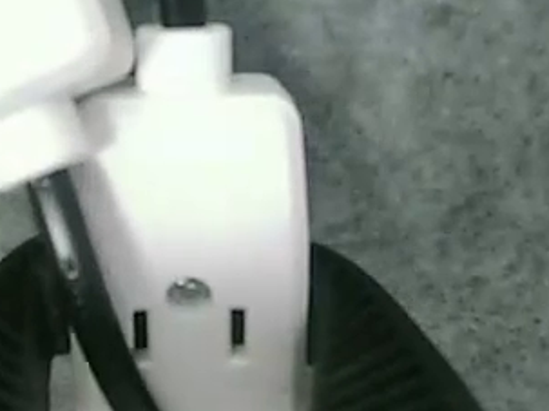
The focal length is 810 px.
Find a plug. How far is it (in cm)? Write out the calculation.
Location: (194, 207)
Edge pixels: (96, 250), (308, 241)
Apparent size = sqrt((308 - 96)^2 + (250 - 241)^2) = 212 px
Actual size: about 3.1 cm
Depth = focal length * actual size / apparent size = 810 * 3.1 / 212 = 11.8 cm
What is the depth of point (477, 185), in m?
0.128
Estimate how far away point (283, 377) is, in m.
0.123
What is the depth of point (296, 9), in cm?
12.1
